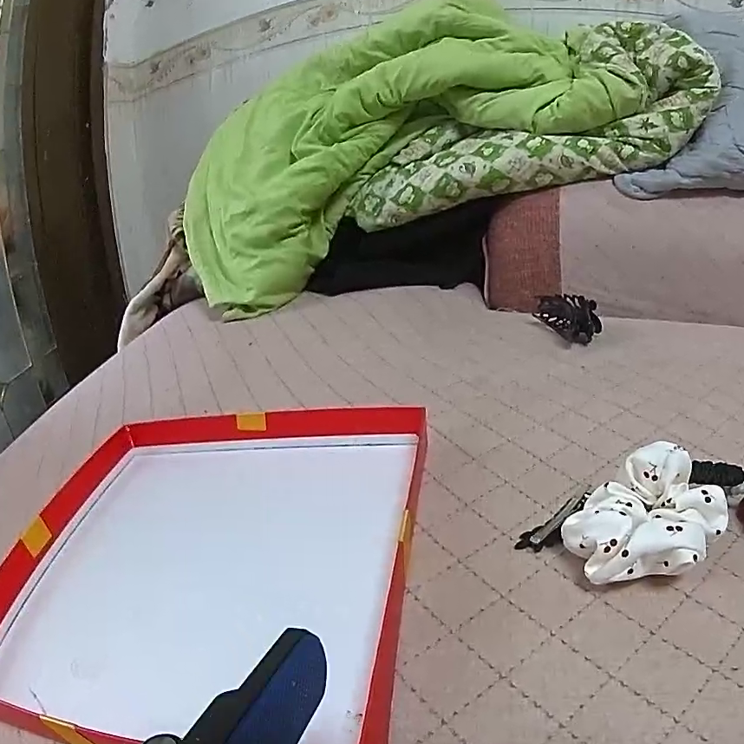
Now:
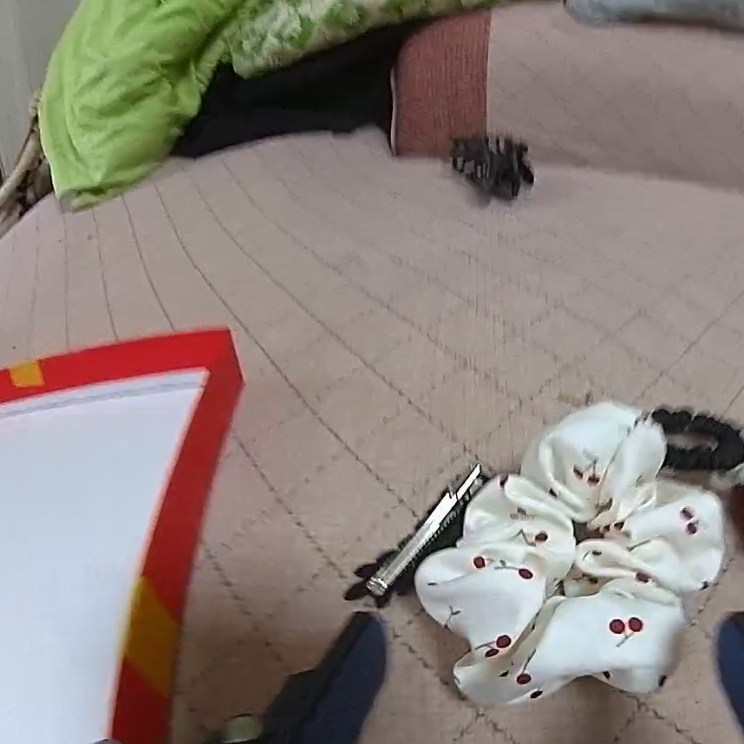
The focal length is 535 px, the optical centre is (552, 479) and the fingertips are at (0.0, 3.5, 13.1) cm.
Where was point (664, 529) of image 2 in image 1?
[693, 500]
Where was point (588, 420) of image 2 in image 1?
[649, 449]
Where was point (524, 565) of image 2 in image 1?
[621, 510]
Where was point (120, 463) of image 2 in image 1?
[348, 480]
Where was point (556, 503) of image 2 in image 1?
[634, 494]
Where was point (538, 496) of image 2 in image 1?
[624, 490]
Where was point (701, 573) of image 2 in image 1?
[716, 526]
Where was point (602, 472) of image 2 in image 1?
[658, 473]
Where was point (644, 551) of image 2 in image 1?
[684, 513]
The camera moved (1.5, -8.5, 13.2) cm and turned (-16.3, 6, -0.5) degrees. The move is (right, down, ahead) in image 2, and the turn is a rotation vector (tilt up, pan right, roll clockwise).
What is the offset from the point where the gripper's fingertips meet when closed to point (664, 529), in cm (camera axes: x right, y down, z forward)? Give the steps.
Match in image 1: (693, 500)
Lens distortion: small
Corrected for the turn = (693, 500) rotated by (16.3, -6, 0.5) degrees = (638, 347)
Parallax in y = 347 − 529 = -182 px
Pixels from centre = 347 − 479 = -132 px
Depth = (focal length × move down − pixels from centre × move ahead) / parallax = (535 × (-8.5) − (-132) × 13.2) / (-182) = (-4547.5 − (-1742.4)) / (-182) = -2805.1 / (-182) = 15.4 cm
Right of the camera = (x − centre x) × depth / focal length = (664 − 552) × 15.4 / 535 = 3.2 cm
Down from the camera = (y − centre y) × depth / focal length = (529 − 479) × 15.4 / 535 = 1.4 cm
From the fingertips = (right, down, depth) − fingertips = (3.2, 1.4, 15.4) − (0.0, 3.5, 13.1) = (3.2, -2.1, 2.3) cm
Between the fingers? no
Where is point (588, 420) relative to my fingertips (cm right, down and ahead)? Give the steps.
Match in image 1: (649, 449)
Lens distortion: small
Corrected for the turn = (649, 449) rotated by (16.3, -6, 0.5) degrees = (597, 292)
Parallax in y = 292 − 420 = -128 px
Pixels from centre = 292 − 479 = -187 px
Depth = (focal length × move down − pixels from centre × move ahead) / parallax = (535 × (-8.5) − (-187) × 13.2) / (-128) = (-4547.5 − (-2468.4)) / (-128) = -2079.1 / (-128) = 16.2 cm
Right of the camera = (x − centre x) × depth / focal length = (588 − 552) × 16.2 / 535 = 1.1 cm
Down from the camera = (y − centre y) × depth / focal length = (420 − 479) × 16.2 / 535 = -1.8 cm
From the fingertips = (right, down, depth) − fingertips = (1.1, -1.8, 16.2) − (0.0, 3.5, 13.1) = (1.1, -5.3, 3.1) cm
Between the fingers? no
